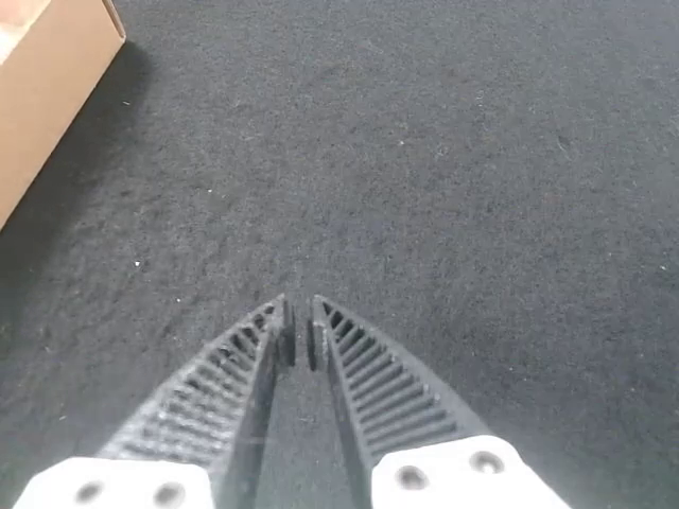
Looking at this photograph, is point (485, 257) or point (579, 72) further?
point (579, 72)

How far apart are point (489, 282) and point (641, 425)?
71mm

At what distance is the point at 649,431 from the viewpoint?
0.167 m

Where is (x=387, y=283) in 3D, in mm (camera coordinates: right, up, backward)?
(22, -14, -195)

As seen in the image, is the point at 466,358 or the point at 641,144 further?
the point at 641,144

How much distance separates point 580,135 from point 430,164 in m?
0.071

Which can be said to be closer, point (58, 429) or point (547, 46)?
point (58, 429)

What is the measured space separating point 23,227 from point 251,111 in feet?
0.381

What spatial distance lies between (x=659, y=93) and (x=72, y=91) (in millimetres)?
283

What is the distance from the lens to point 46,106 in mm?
218

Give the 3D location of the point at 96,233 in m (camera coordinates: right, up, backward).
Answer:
(-0.104, 0.007, -0.211)

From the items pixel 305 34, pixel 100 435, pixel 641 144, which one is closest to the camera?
pixel 100 435

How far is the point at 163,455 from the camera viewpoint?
85 mm

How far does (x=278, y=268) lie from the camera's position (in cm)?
20.0

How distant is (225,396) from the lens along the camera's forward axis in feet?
0.320

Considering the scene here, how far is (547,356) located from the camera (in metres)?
0.180

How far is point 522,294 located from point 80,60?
231mm

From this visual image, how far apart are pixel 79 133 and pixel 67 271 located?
0.076 m

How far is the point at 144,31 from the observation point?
267mm

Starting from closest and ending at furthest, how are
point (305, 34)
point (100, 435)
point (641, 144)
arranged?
1. point (100, 435)
2. point (641, 144)
3. point (305, 34)

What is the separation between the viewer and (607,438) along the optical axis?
167 mm

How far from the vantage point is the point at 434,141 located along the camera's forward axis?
0.225 meters

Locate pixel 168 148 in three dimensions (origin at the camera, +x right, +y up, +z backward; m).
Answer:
(-0.079, 0.048, -0.230)
